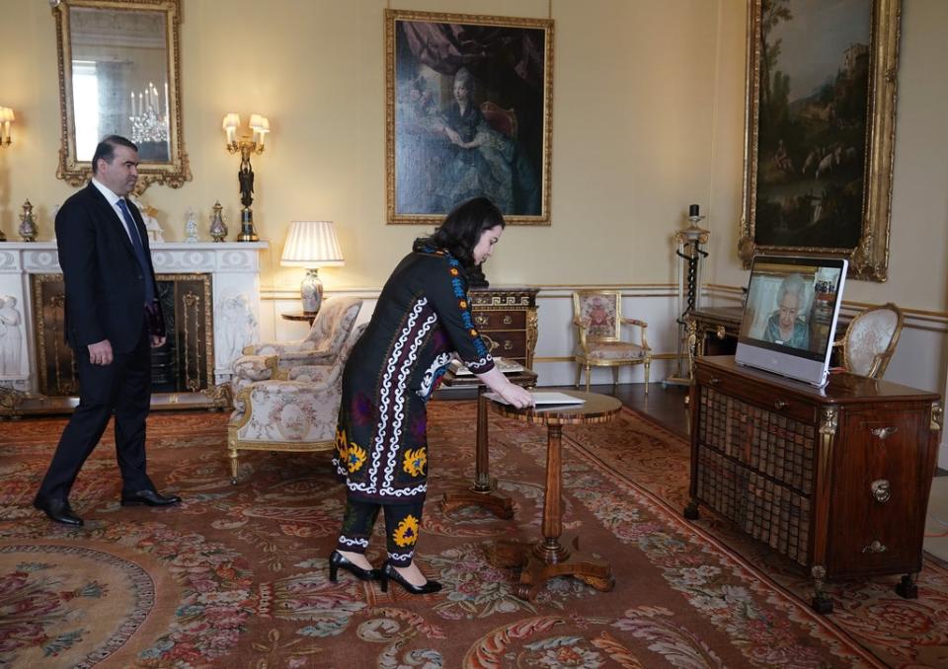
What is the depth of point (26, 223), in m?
6.83
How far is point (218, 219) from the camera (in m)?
7.13
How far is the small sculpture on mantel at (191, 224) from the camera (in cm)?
714.5
